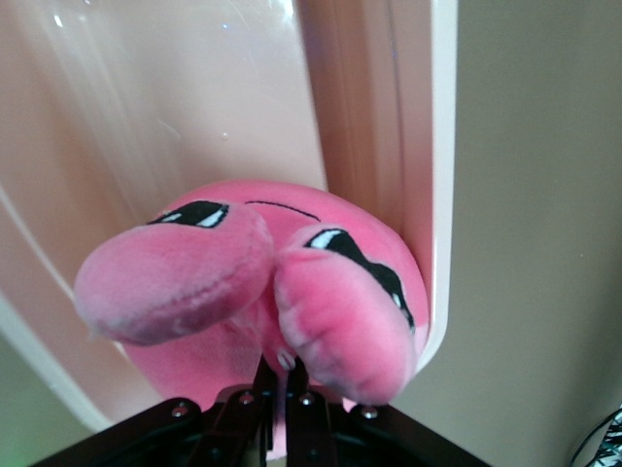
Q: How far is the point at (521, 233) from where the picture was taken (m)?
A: 0.407 m.
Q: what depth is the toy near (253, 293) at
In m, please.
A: 0.125 m.
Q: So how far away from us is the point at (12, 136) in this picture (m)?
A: 0.228 m.
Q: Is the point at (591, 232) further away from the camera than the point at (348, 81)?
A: Yes.
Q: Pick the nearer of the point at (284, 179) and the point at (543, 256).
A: The point at (284, 179).
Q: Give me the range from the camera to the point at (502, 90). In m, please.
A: 0.321 m.
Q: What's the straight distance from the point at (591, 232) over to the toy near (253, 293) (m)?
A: 0.456 m.
